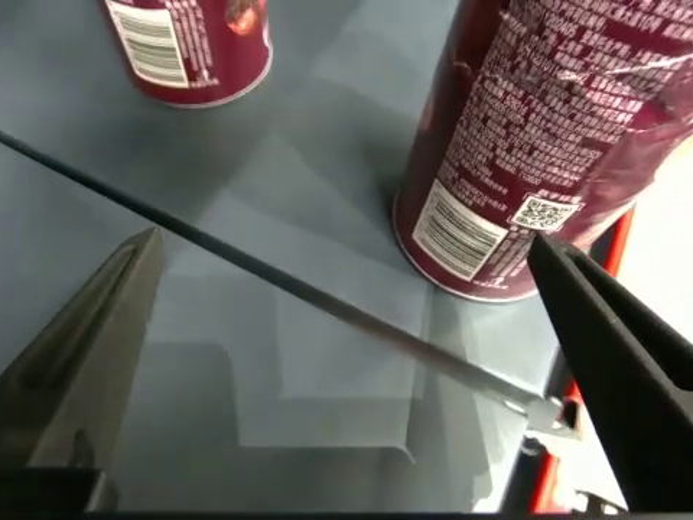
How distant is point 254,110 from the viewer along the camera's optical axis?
0.211 m

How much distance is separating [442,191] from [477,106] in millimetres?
31

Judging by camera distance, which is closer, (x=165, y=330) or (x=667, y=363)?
(x=667, y=363)

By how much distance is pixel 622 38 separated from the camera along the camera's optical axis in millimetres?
88

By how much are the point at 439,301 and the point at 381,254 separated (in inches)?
1.06

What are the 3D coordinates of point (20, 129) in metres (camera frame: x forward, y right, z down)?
(0.198, -0.141, -0.057)

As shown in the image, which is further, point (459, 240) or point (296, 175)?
point (296, 175)

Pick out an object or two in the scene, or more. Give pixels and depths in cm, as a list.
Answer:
- maroon can (546, 130): 10.8 cm

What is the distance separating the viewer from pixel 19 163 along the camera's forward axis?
0.625 ft

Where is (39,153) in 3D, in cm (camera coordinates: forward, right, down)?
(19.4, -13.0, -4.5)

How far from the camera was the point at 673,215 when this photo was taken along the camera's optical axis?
20.3 centimetres

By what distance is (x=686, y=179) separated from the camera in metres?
0.215

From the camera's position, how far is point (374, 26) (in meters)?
0.244

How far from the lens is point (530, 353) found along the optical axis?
16.4 centimetres

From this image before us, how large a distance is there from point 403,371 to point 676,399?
0.281ft

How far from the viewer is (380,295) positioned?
171 millimetres

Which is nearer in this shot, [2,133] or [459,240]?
[459,240]

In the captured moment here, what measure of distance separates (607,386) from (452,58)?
0.266 feet
